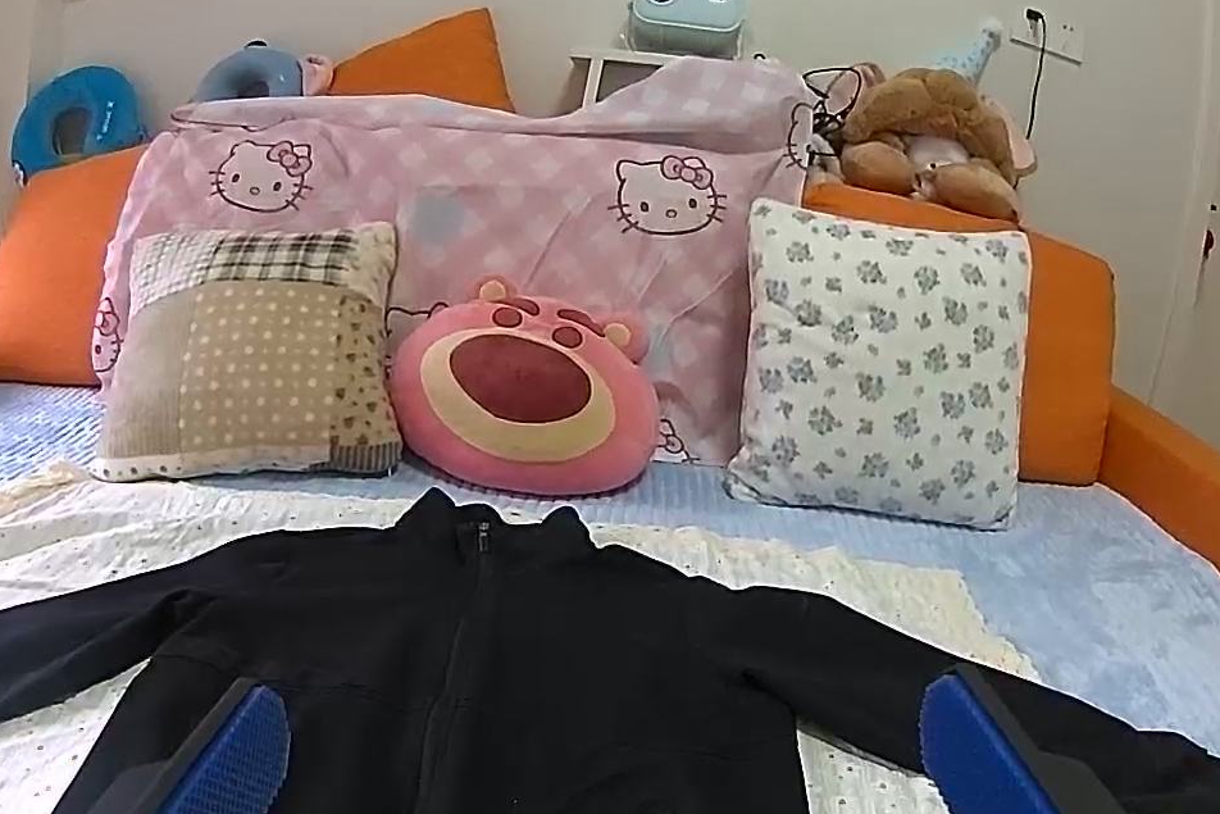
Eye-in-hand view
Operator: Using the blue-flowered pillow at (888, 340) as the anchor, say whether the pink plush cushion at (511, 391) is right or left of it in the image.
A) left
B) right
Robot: A
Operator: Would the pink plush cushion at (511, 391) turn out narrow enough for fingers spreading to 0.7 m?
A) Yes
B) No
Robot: A
